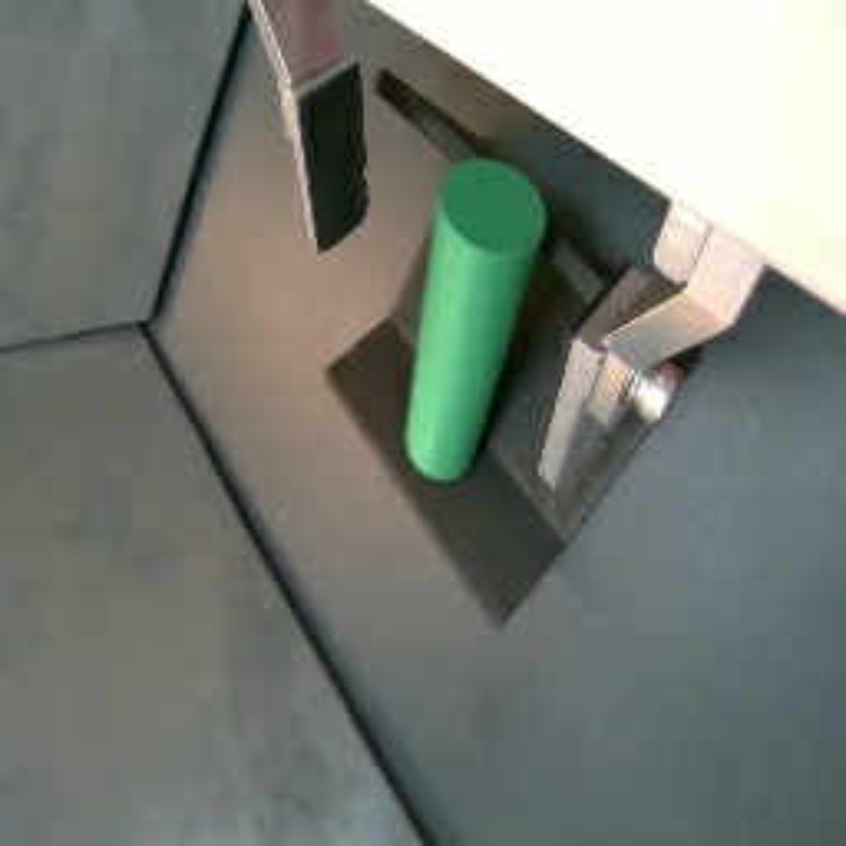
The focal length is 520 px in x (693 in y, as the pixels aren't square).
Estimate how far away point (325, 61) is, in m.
0.138
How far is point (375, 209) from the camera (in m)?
0.269
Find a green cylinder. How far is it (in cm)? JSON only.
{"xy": [490, 223], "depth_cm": 14.8}
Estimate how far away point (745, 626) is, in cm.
19.1
